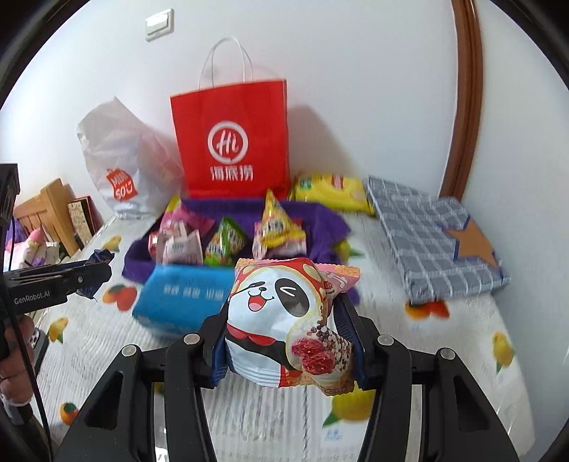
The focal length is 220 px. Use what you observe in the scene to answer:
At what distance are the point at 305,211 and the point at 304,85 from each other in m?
0.298

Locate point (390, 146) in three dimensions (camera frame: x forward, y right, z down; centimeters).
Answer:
(47.8, 25.8, -24.1)

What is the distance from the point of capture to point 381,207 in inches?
15.02

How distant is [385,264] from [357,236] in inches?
3.10

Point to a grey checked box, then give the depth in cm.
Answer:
[434,242], 34.8 cm

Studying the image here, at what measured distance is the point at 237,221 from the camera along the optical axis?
0.425 m

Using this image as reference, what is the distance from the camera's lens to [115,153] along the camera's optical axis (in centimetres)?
32.6

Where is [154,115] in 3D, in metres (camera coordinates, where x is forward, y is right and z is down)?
(0.436, -0.362, -0.342)

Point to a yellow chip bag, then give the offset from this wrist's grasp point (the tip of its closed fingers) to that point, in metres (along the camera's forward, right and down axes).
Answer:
(331, 190), offset (0.323, 0.089, -0.145)

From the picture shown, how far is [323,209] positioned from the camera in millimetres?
402

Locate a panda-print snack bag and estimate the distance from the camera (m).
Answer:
[281,320], 0.070 m

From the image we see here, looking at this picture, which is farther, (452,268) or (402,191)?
(402,191)

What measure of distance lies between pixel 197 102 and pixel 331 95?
0.970 feet

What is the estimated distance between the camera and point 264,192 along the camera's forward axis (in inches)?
17.12

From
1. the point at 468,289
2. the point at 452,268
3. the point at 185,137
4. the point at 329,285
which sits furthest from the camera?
the point at 185,137

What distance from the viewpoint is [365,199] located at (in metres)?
0.448

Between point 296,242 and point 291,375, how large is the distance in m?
0.264

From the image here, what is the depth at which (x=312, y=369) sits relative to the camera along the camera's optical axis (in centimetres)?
6.5

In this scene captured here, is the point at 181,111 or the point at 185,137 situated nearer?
the point at 181,111

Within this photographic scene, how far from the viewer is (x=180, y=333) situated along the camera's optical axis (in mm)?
207

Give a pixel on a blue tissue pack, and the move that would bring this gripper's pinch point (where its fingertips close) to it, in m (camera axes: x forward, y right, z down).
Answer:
[181, 299], offset (0.088, -0.120, 0.027)
